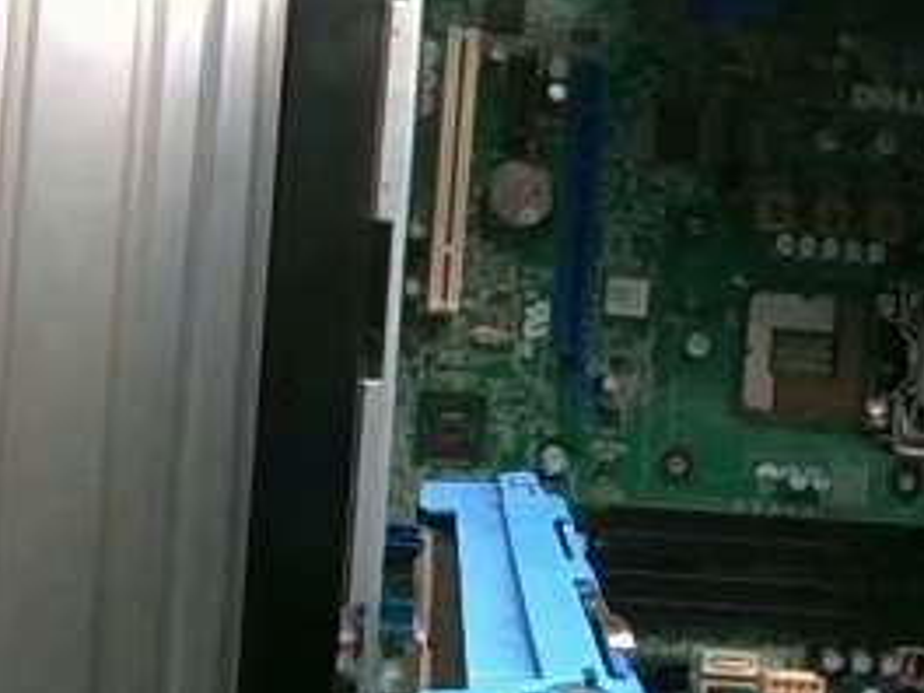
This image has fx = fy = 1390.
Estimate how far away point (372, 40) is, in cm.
26.9
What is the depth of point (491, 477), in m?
0.428
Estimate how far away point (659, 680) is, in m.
0.422
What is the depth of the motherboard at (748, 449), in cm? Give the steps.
Actual span ≈ 21.6 cm
Edge pixels: (731, 692), (781, 8)
Span in the image = √((781 − 731)² + (692 − 8)²) = 686 px
Depth = focal length × actual span / span in the image = 1390 × 21.6 / 686 = 43.8 cm
